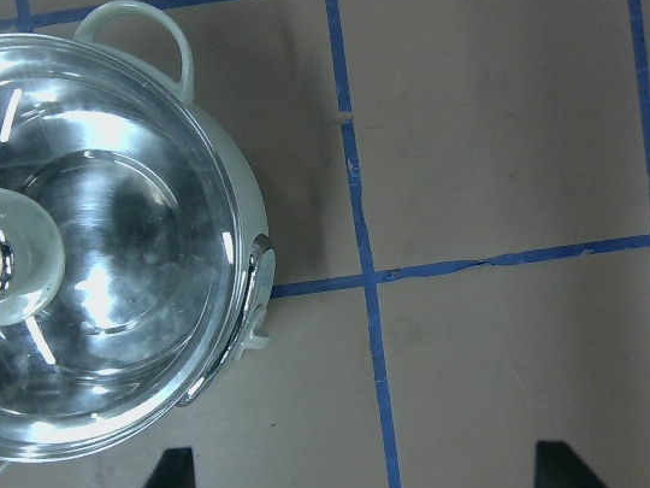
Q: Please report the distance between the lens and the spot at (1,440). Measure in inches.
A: 12.5 in from the camera.
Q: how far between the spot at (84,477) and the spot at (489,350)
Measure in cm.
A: Just about 34.8 cm.
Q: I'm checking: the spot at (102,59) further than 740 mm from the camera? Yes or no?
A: No.
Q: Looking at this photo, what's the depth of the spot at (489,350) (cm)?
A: The depth is 45.4 cm.
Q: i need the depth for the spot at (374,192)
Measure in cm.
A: Approximately 44.8 cm.
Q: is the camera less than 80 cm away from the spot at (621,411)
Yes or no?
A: Yes.
